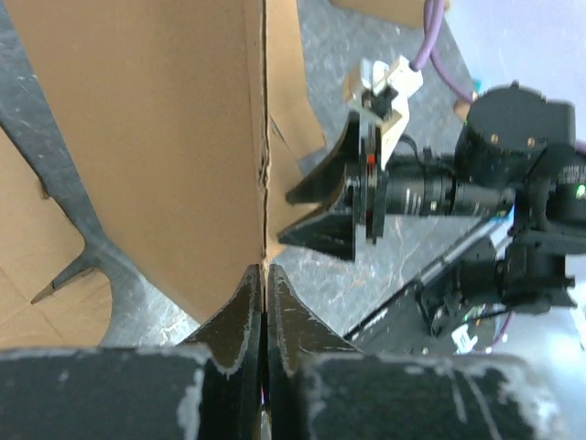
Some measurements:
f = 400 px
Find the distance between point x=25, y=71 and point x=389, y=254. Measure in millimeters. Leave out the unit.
436

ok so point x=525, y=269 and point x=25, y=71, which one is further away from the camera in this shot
point x=525, y=269

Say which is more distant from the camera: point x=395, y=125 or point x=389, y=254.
point x=389, y=254

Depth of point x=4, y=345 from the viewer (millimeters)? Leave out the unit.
270

